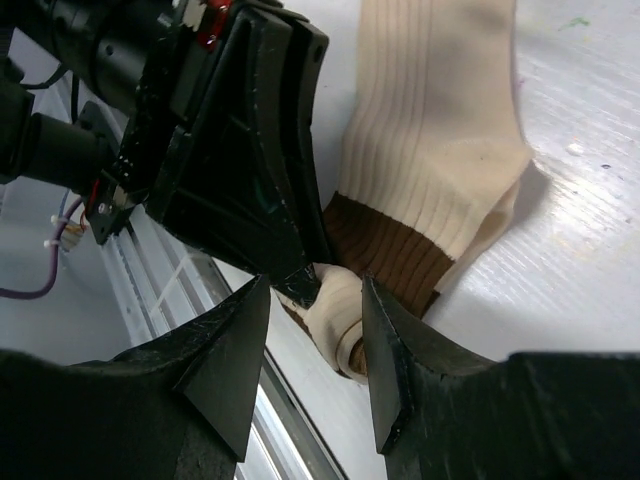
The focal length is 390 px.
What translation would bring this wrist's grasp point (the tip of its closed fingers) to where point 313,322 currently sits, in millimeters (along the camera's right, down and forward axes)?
(-1, 20, 29)

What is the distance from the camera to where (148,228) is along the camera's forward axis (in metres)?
0.34

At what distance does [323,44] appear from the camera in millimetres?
173

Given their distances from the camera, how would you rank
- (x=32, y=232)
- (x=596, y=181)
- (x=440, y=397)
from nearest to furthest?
(x=440, y=397), (x=596, y=181), (x=32, y=232)

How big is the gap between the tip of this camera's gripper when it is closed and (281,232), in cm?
3.5

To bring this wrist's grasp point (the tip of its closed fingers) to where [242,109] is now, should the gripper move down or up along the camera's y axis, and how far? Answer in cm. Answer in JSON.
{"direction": "up", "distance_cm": 6.9}

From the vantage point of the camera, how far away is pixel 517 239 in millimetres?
158

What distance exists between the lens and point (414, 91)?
0.19 meters

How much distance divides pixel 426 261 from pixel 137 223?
278mm

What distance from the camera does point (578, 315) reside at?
0.14 metres

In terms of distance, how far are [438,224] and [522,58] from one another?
0.270ft

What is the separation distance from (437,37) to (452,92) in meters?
0.03

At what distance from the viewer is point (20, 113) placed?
0.33 meters

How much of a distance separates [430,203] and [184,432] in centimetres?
13.7

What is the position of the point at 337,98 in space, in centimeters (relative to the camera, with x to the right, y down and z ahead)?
(0.6, -8.3, 23.4)

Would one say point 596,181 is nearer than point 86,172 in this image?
Yes

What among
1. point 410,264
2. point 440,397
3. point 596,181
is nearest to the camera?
point 440,397

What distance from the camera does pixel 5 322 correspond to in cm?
48.1

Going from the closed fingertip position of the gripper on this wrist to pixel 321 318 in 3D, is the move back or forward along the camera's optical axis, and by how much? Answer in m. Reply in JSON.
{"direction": "forward", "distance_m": 0.026}

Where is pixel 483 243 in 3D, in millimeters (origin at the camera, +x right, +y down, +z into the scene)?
(65, 2, 163)

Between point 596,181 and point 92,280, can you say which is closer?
point 596,181

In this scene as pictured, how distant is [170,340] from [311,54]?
13.1 centimetres

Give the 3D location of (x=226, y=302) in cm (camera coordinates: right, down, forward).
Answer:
(-3.0, 1.9, 11.6)

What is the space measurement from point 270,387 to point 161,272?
14.4 centimetres

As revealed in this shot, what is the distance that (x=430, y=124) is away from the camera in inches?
7.27

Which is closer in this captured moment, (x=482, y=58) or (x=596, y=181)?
(x=596, y=181)

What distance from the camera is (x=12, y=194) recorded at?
2.011 ft
